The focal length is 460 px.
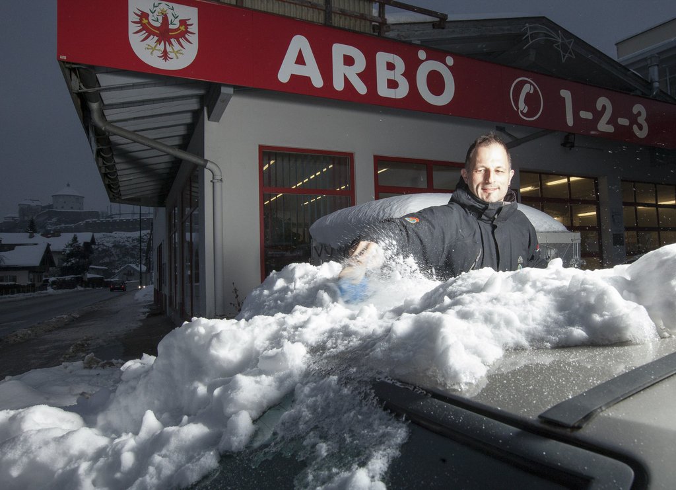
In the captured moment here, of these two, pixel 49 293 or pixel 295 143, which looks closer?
pixel 295 143

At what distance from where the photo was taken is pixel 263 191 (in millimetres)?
6289

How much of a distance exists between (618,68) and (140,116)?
8844 mm

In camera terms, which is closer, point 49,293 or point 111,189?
point 111,189

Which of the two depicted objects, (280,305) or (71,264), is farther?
(71,264)

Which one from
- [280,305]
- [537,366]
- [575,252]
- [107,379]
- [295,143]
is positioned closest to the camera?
[537,366]

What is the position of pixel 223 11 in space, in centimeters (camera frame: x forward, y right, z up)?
(496, -124, 253)

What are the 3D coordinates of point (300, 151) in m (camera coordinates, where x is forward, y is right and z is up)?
(6.57, -0.54, 1.34)

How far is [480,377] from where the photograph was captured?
0.96 metres

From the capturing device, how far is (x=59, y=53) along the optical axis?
4.24 meters

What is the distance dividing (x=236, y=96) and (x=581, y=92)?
5341 millimetres

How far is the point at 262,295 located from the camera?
2254 mm

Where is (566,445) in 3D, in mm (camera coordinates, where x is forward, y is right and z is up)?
(730, 366, -320)

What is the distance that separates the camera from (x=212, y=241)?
19.8 feet

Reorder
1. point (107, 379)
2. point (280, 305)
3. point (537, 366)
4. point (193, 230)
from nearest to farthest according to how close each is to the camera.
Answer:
point (537, 366) < point (280, 305) < point (107, 379) < point (193, 230)

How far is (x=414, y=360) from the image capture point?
105 centimetres

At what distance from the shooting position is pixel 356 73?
222 inches

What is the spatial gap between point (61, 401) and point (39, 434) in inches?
39.0

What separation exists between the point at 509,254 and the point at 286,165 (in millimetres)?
4635

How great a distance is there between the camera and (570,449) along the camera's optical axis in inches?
28.4

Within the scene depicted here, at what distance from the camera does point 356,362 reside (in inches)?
45.6

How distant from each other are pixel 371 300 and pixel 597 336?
83cm

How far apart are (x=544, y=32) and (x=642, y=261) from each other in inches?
328
